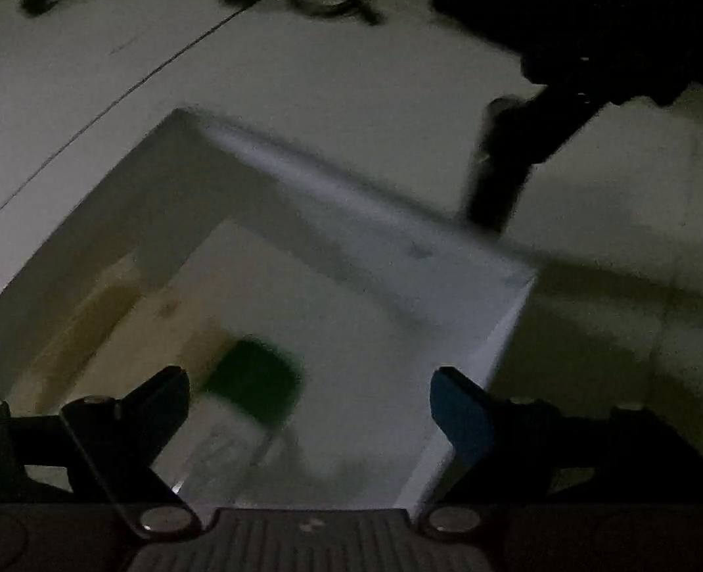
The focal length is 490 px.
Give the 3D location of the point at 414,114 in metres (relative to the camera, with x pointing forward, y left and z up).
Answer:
(0.468, -0.067, 0.175)

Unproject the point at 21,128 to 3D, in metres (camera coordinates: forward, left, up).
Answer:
(0.460, 0.398, 0.189)

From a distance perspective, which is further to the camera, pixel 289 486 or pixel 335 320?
pixel 335 320

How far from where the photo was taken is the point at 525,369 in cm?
34.5

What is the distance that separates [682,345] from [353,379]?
29.6 cm

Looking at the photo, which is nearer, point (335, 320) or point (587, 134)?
point (335, 320)

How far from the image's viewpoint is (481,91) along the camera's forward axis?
1.607 ft

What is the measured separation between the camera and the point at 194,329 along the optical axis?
266 millimetres

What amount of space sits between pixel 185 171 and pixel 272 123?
15.7 centimetres

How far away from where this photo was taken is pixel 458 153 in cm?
44.5

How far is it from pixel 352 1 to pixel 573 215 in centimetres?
39.6

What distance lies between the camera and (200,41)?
52.8 cm

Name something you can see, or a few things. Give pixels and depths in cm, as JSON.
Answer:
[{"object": "yellowish packet", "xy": [119, 331], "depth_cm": 25.6}, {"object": "white bottle", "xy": [230, 436], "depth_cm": 27.6}, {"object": "white box", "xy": [316, 179], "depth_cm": 26.9}]

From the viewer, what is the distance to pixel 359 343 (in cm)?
34.9

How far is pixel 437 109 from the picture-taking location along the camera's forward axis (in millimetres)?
473

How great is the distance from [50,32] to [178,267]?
531mm

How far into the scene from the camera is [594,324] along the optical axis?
0.36 m

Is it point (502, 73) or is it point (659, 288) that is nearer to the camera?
point (659, 288)
